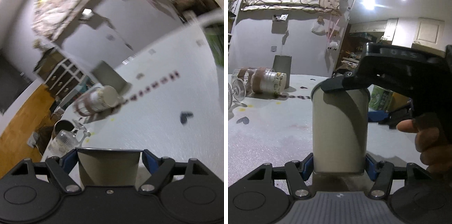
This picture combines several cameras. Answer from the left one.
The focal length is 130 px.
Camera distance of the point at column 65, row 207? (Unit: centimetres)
Around 4.1 centimetres
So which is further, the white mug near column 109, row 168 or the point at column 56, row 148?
The point at column 56, row 148
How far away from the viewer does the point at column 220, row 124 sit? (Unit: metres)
Around 0.127 metres
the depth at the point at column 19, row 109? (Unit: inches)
Around 43.6 inches
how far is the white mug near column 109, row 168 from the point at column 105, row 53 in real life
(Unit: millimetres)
Around 1234 millimetres
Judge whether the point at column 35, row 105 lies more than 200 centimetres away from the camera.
No
